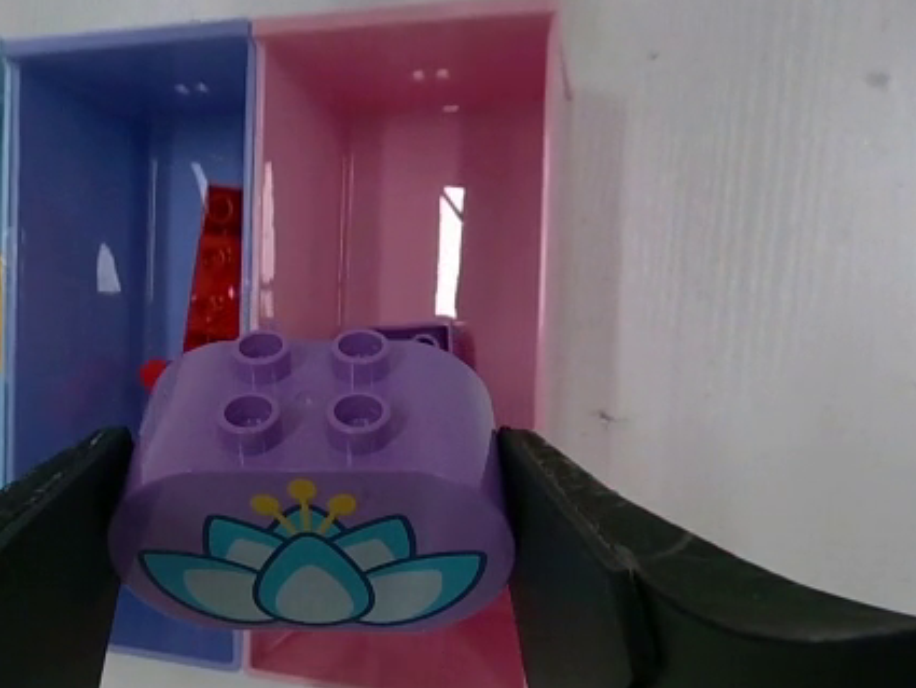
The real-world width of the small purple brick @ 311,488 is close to 55 mm.
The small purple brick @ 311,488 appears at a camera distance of 120 mm.
